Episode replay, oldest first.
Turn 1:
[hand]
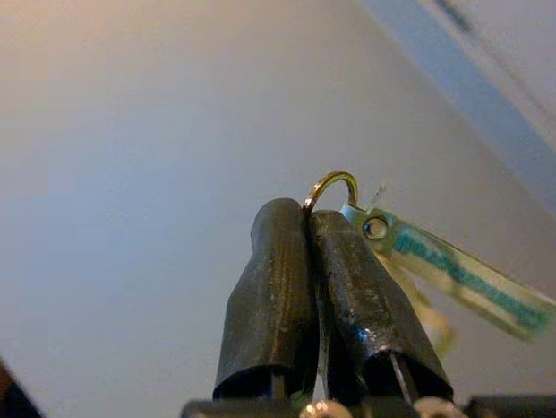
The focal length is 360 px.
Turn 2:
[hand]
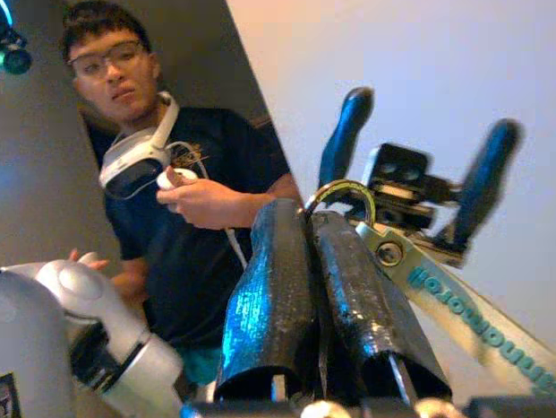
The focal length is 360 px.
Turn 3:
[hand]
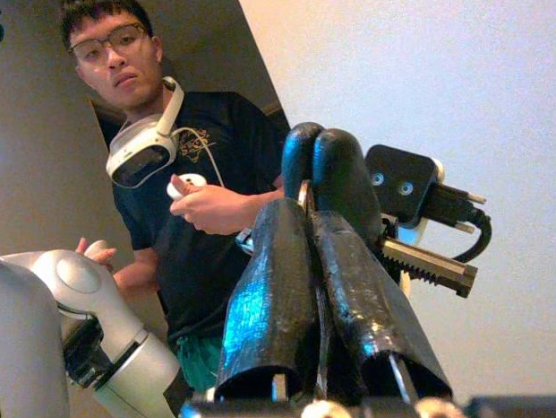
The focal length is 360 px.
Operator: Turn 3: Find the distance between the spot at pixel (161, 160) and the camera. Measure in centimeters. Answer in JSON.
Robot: {"result_cm": 81.3}
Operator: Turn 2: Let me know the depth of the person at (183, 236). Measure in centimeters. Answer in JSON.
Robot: {"result_cm": 85.3}
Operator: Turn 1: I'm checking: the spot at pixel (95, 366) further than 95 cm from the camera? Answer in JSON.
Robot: {"result": false}
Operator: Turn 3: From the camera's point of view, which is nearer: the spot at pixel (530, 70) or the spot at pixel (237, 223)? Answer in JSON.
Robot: {"result": "spot at pixel (530, 70)"}
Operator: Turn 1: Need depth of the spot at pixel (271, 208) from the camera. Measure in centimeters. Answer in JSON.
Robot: {"result_cm": 9.4}
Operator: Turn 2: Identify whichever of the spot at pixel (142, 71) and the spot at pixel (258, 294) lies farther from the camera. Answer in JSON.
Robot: {"result": "spot at pixel (142, 71)"}
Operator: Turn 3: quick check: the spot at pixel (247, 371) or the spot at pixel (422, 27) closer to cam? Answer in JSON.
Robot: {"result": "spot at pixel (247, 371)"}
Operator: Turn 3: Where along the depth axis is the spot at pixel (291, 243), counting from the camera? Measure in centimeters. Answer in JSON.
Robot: {"result_cm": 7.2}
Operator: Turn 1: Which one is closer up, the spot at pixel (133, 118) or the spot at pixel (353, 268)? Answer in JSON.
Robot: {"result": "spot at pixel (353, 268)"}
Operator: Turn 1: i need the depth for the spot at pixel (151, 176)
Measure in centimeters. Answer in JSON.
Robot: {"result_cm": 54.8}
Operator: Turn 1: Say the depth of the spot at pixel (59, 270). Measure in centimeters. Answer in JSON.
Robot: {"result_cm": 48.8}
